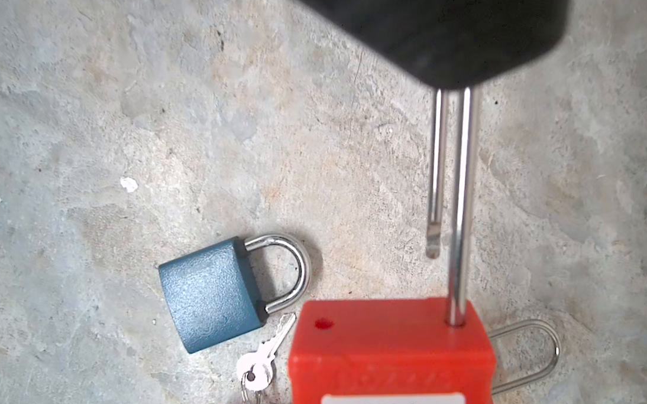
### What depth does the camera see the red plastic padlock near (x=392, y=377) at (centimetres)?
7.0cm

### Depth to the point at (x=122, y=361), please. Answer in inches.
8.9in

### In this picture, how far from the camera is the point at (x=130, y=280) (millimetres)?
224mm

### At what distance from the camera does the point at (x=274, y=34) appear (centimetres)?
21.3cm

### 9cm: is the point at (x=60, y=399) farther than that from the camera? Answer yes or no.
Yes

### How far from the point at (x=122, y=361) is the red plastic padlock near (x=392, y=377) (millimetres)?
200mm

